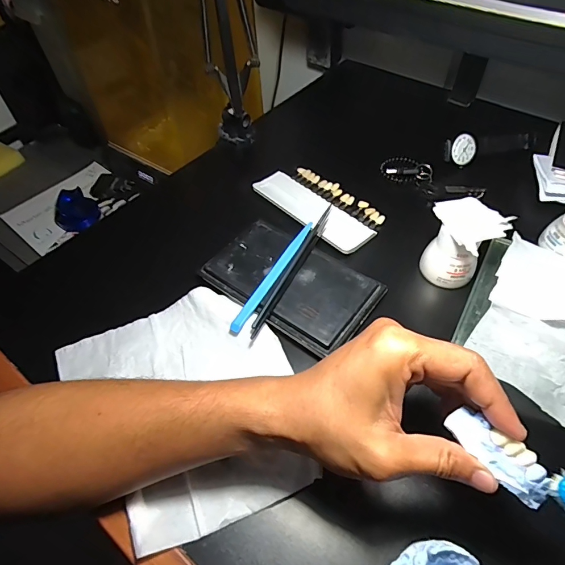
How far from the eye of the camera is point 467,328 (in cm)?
35.2

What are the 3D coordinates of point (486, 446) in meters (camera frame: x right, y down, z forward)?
(0.111, 0.089, 0.217)

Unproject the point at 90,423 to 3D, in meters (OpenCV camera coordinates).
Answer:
(-0.116, 0.085, 0.241)

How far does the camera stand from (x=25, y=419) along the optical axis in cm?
24.1

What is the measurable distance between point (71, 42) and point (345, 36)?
18.12 inches

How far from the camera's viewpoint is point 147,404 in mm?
244

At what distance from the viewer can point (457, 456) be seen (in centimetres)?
21.8

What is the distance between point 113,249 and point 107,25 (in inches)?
19.34

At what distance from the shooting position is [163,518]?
26.7cm

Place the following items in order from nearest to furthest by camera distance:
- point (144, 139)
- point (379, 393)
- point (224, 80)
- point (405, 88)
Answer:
point (379, 393)
point (224, 80)
point (405, 88)
point (144, 139)

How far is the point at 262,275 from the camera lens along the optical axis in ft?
1.226

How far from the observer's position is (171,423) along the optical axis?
23.7 cm

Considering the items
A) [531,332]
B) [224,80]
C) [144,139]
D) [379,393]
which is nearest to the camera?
[379,393]

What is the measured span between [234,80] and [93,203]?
412 mm

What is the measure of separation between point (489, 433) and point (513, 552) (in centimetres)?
10.0

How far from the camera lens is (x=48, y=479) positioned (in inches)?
9.35

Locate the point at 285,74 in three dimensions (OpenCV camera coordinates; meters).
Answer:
(0.005, -0.383, 0.737)

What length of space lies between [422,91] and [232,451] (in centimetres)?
63.4

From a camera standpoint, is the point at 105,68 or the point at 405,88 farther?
the point at 105,68

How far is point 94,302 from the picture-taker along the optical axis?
0.530 m

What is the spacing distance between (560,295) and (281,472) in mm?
281

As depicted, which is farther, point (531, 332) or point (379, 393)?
point (531, 332)

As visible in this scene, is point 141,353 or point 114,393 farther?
point 141,353
